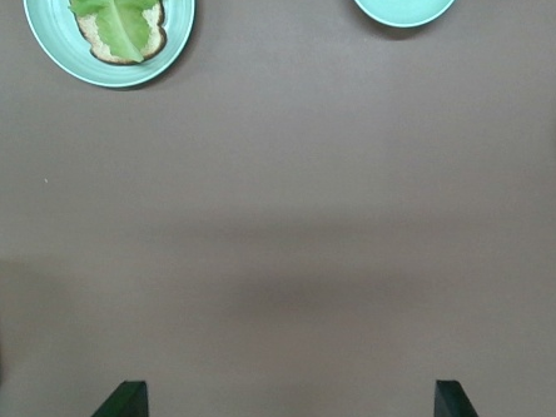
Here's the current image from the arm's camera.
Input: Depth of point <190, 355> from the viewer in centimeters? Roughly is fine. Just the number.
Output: 68
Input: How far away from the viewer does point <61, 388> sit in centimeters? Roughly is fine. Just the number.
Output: 71
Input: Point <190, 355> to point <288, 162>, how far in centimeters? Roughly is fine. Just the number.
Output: 30
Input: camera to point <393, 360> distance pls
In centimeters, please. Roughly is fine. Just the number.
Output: 65
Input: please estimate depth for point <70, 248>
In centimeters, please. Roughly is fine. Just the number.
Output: 67
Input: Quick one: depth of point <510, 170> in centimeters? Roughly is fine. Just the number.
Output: 59
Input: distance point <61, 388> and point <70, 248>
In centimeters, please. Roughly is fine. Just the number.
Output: 21
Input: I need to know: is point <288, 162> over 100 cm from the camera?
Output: nope
